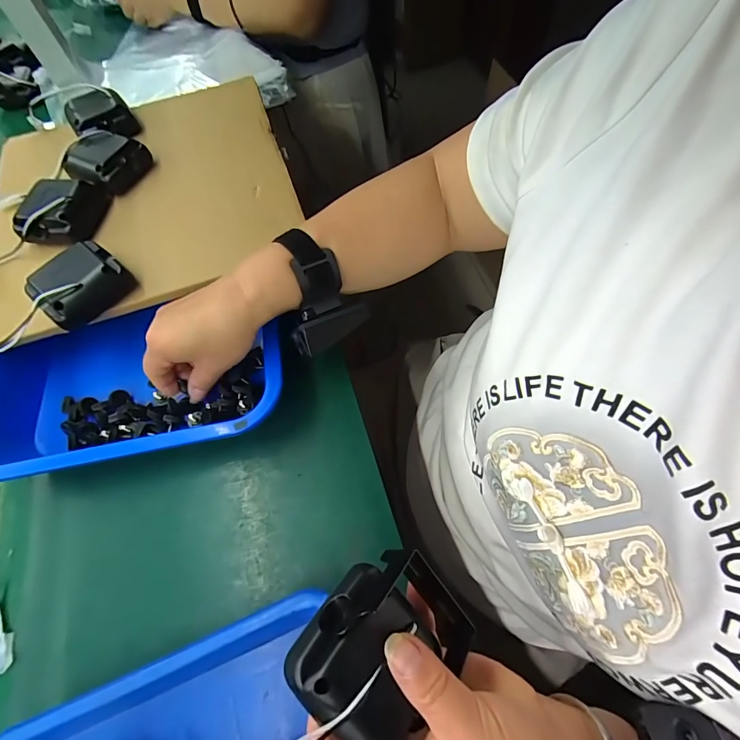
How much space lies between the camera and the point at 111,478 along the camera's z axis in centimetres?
32.8

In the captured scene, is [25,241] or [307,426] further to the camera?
[25,241]

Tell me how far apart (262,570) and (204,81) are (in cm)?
69.8

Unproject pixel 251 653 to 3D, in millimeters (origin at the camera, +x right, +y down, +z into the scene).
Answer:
(-83, 197, 265)

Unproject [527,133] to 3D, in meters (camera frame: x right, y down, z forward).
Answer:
(0.092, -0.138, 0.223)

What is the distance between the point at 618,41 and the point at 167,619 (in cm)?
44.6

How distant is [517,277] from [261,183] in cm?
30.0

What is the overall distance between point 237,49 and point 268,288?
1.867 ft

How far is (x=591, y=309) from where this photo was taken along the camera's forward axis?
200 millimetres

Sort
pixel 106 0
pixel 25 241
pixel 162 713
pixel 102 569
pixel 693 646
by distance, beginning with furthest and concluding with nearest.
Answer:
pixel 106 0 → pixel 25 241 → pixel 102 569 → pixel 162 713 → pixel 693 646

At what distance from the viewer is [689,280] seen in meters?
0.17

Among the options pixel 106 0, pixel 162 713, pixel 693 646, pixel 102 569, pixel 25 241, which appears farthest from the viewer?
pixel 106 0

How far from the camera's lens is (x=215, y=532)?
12.11 inches

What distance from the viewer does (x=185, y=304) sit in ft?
0.94

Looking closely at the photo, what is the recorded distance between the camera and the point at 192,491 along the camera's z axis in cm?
32.1

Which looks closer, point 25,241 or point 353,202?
point 353,202

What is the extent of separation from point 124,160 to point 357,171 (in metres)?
0.72

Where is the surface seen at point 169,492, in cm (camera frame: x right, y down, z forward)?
(-16.9, 10.3, 32.2)

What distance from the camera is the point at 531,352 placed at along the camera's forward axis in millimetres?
229

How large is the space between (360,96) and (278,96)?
1.250 feet

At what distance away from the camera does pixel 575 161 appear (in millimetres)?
198

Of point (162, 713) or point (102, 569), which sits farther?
point (102, 569)

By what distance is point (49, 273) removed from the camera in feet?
1.06
